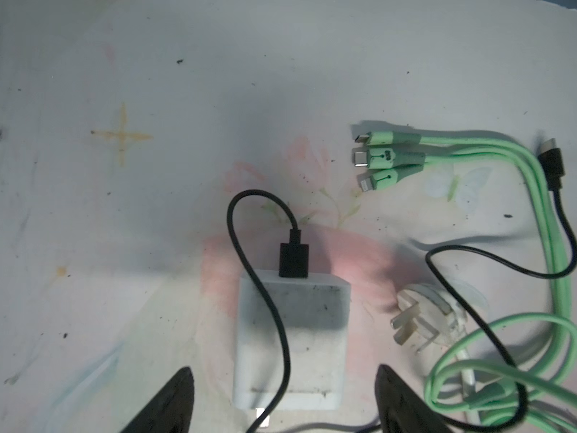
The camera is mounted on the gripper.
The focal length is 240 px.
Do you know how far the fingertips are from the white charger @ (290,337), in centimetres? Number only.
2.5
